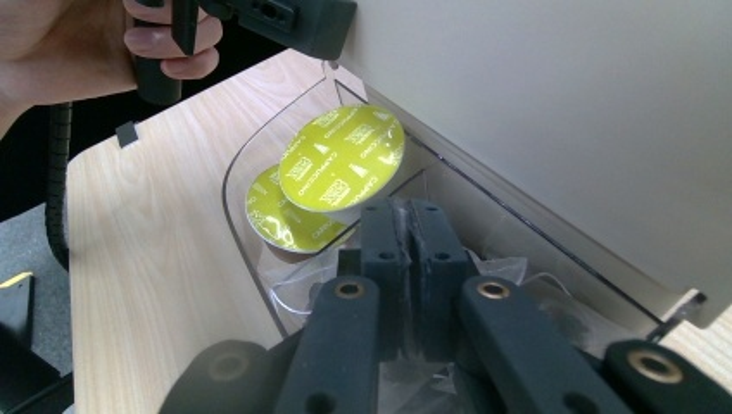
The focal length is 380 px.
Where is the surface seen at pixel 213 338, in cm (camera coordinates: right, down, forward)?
(-9.7, 8.4, 23.8)

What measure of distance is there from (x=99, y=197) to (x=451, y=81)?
379 millimetres

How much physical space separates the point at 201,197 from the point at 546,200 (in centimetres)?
30.0

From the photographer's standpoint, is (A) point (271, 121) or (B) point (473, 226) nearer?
(B) point (473, 226)

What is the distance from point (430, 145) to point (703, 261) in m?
0.084

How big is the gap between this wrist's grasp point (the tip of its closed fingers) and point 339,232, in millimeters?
50

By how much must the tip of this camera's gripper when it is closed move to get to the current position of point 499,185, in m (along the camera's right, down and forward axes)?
(0.032, -0.013, 0.002)

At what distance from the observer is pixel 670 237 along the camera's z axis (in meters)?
0.074

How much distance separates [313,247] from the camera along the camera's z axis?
6.09 inches

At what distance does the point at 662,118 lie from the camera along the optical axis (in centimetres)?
6.5

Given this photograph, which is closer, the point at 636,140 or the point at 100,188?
the point at 636,140

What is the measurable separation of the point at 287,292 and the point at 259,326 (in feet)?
0.426

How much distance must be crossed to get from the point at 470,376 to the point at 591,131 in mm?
55

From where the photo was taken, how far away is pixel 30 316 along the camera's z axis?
3.913ft

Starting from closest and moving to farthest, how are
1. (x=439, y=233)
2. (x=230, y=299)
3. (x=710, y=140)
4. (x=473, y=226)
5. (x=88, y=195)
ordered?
(x=710, y=140) → (x=439, y=233) → (x=473, y=226) → (x=230, y=299) → (x=88, y=195)

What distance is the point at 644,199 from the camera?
74 millimetres

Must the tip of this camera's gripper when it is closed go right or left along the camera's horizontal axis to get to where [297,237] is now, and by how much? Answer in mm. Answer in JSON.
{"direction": "left", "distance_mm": 37}

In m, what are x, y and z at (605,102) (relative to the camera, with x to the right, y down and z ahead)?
(0.047, -0.020, 0.073)

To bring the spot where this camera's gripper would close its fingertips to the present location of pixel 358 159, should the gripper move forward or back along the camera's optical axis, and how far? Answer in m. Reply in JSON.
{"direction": "forward", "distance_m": 0.031}

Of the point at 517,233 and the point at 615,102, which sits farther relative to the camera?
the point at 517,233

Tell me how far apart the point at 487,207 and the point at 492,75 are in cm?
4.8

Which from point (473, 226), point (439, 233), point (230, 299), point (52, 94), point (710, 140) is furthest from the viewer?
point (230, 299)

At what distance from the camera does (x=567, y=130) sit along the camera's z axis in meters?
0.083

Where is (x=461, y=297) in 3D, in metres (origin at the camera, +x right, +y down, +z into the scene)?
(0.018, 0.017, 0.071)

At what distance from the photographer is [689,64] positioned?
59 mm

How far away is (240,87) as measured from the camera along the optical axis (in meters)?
0.446

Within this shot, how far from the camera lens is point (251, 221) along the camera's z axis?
0.162 m
